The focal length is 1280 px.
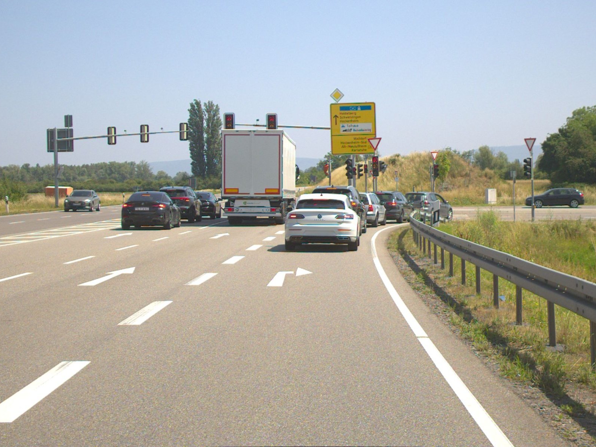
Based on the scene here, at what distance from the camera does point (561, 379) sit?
1015 cm

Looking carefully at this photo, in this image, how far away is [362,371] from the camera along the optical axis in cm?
1081

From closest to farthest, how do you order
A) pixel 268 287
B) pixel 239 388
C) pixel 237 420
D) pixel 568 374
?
1. pixel 237 420
2. pixel 239 388
3. pixel 568 374
4. pixel 268 287

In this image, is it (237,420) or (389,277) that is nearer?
(237,420)

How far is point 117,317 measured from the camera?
1513cm

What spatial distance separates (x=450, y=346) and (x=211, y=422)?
4604 millimetres

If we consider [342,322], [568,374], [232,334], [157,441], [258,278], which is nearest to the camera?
[157,441]

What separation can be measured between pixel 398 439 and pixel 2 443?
94.6 inches

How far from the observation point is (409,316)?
15.4 metres

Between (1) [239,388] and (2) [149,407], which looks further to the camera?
(1) [239,388]

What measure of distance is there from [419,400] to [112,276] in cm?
1406

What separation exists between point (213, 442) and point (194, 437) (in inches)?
6.4

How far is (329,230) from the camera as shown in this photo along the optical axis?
30994 millimetres

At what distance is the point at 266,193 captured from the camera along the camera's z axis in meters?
52.7

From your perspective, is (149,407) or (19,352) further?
(19,352)

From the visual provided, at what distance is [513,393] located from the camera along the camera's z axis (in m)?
9.70

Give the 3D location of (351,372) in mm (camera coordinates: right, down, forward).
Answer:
(442, 1235, 10649)

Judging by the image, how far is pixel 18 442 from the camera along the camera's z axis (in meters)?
7.77

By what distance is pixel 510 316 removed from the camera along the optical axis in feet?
51.1

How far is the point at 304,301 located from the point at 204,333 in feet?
13.2

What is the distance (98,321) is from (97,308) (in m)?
1.39

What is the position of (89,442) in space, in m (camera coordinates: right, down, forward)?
(-1.26, 1.32, 7.74)

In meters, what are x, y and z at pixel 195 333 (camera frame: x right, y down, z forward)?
(-1.08, 1.16, 13.49)
